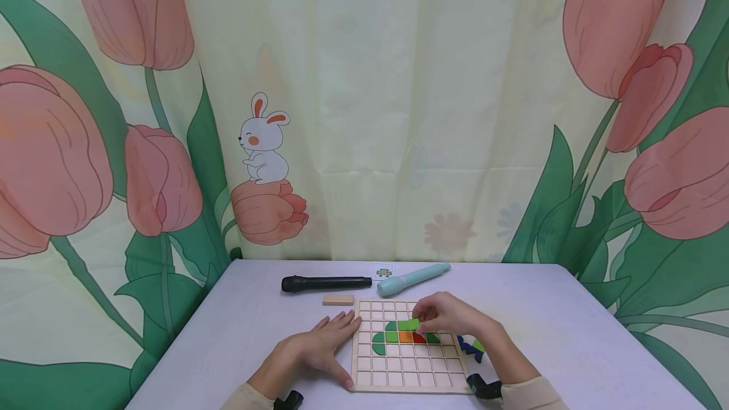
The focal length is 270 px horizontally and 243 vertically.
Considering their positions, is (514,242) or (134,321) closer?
(134,321)

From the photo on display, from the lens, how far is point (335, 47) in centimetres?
53.9

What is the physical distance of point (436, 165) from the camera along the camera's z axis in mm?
678

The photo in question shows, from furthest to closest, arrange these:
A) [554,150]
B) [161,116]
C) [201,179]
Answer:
[201,179] → [554,150] → [161,116]

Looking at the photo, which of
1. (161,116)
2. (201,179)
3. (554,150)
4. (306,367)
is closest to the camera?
(306,367)

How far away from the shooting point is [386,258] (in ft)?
2.77

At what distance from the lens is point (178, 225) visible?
2.094ft

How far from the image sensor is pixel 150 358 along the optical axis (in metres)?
0.52

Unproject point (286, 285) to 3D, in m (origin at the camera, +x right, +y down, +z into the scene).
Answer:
(-0.193, 0.231, 0.694)

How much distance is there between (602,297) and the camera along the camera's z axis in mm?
679

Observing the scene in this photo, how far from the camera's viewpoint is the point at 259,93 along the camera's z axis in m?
0.60

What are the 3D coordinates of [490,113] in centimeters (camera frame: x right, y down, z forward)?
(29.8, -23.4, 61.3)

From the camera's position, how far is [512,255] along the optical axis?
0.81 metres

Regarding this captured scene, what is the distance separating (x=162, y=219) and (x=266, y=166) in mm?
266

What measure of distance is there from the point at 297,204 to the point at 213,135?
290 millimetres

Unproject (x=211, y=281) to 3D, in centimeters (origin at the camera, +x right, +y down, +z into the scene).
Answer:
(-41.1, 23.0, 72.9)

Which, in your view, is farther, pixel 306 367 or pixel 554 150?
pixel 554 150

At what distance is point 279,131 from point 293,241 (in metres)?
0.37

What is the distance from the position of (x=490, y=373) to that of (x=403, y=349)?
16.6 centimetres

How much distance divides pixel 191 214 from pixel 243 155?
207 mm

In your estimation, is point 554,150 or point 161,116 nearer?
point 161,116

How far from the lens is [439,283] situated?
725 mm

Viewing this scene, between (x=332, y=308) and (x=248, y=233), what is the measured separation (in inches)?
13.54
